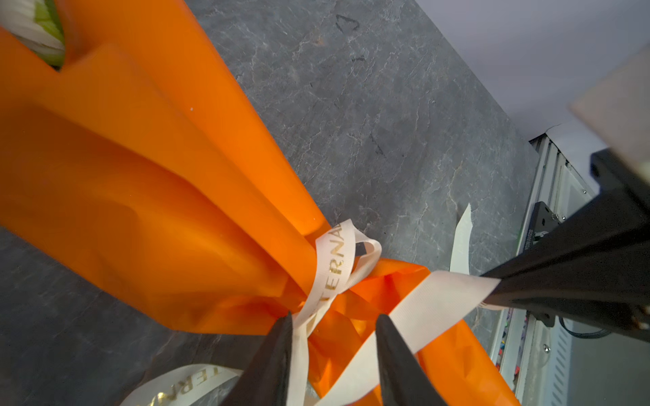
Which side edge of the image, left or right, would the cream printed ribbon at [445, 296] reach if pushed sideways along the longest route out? left
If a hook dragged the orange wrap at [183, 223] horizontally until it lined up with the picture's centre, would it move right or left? right
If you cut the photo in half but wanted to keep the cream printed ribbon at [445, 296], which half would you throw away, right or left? left
